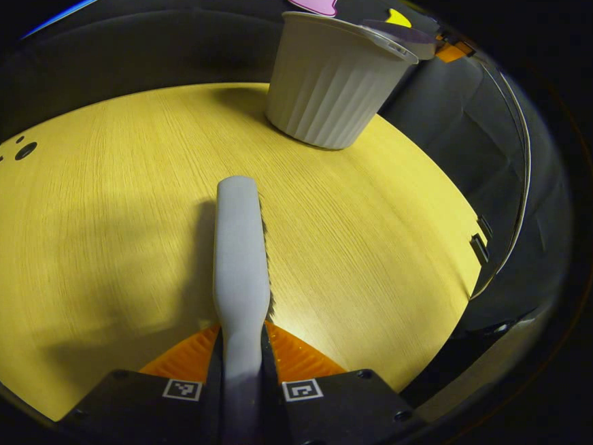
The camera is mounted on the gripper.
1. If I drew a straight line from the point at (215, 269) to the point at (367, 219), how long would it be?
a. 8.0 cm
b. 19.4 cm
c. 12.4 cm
b. 19.4 cm
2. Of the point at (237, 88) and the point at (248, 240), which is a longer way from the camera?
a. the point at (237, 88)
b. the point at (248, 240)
a. the point at (237, 88)
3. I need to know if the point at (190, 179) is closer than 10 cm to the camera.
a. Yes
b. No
b. No
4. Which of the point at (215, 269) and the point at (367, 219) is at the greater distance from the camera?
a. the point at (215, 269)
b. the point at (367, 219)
b. the point at (367, 219)
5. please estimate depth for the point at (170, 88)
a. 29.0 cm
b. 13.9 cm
a. 29.0 cm
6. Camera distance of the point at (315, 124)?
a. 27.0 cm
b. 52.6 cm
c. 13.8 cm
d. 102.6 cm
a. 27.0 cm
